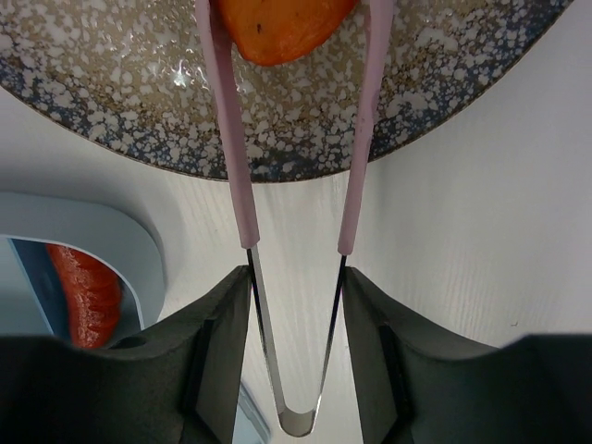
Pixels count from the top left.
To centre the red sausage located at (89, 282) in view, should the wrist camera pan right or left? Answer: Left.
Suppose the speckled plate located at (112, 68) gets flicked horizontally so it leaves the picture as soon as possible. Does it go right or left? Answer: Left.
